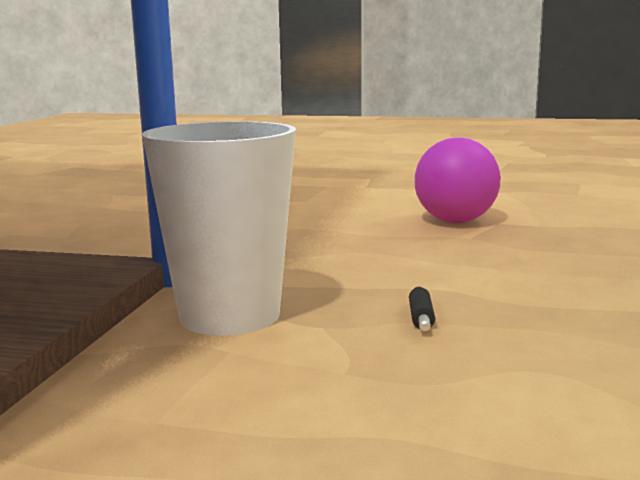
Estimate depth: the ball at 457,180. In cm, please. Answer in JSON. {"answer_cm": 55.2}
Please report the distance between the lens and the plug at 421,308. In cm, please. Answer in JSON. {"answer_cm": 38.1}
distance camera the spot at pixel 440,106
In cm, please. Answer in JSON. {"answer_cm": 334.0}
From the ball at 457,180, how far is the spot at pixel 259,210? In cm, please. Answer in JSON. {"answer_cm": 23.2}
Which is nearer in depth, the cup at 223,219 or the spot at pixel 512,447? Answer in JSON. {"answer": "spot at pixel 512,447"}
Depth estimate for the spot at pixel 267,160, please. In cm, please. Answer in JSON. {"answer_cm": 35.7}
